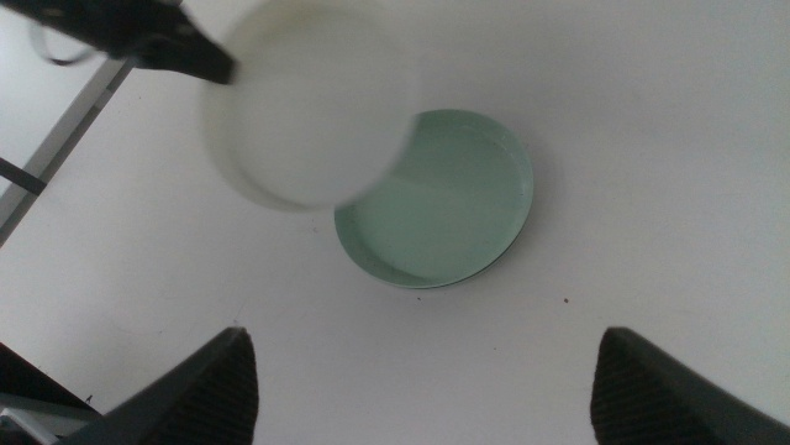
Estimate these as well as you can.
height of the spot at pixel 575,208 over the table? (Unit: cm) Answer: 0 cm
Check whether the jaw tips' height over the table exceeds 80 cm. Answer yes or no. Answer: no
